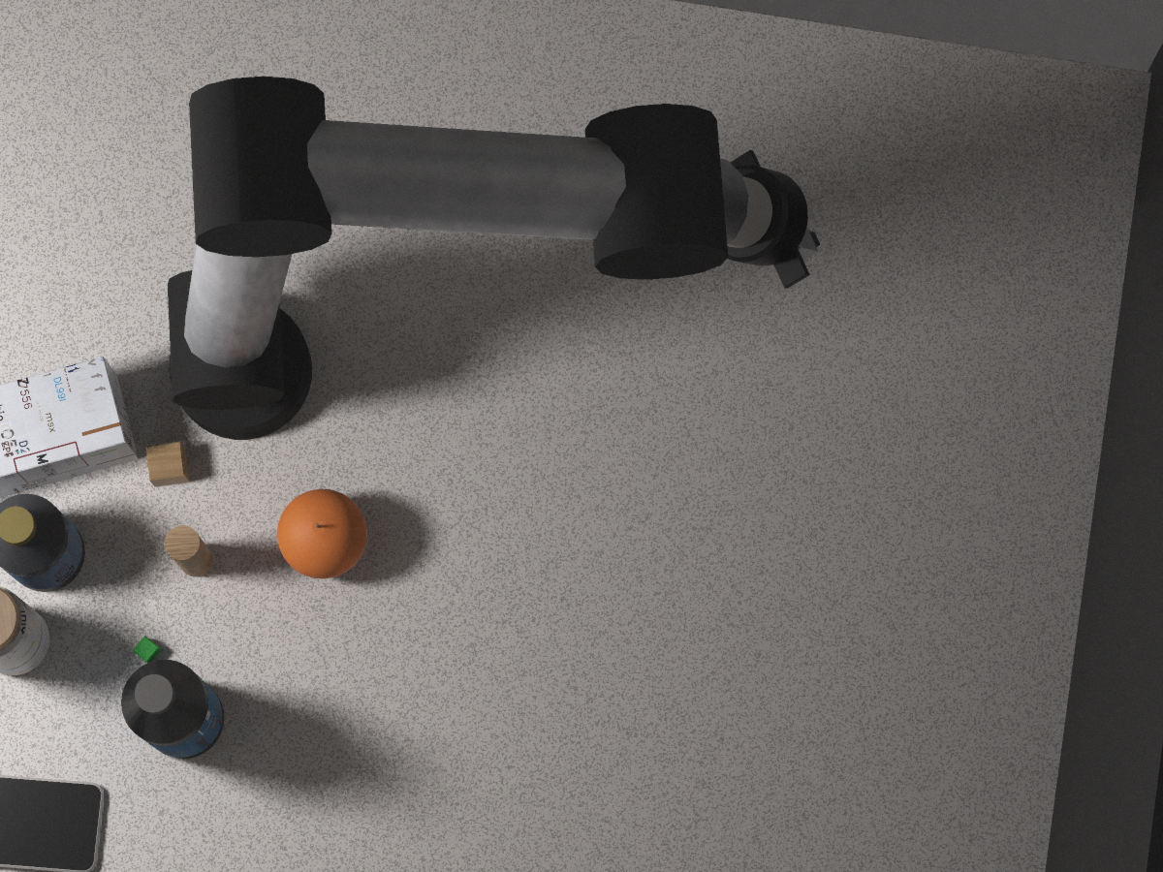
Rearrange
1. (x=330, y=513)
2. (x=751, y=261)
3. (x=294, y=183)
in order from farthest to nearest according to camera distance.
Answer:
(x=330, y=513) → (x=751, y=261) → (x=294, y=183)

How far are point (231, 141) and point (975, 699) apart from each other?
889mm

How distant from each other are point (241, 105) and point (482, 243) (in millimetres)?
652

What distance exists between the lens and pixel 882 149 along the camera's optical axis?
8.749 ft

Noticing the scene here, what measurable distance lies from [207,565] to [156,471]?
3.56 inches

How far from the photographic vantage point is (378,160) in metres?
2.036

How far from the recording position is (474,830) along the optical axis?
2.550 m

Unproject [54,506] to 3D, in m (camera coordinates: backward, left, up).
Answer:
(-2.511, 0.431, -0.057)

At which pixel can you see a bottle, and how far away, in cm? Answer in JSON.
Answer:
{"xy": [39, 544], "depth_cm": 248.6}

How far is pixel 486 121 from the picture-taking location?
267.5cm

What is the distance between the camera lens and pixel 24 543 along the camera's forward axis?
247.2 centimetres

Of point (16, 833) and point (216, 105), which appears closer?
point (216, 105)

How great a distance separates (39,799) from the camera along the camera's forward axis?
2551 mm

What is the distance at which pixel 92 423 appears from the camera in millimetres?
2549

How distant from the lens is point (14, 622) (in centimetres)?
245.6

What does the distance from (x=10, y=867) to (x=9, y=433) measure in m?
0.360

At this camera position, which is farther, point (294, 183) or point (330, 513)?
point (330, 513)

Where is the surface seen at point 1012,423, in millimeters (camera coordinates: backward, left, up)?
(-2616, -367, 10)
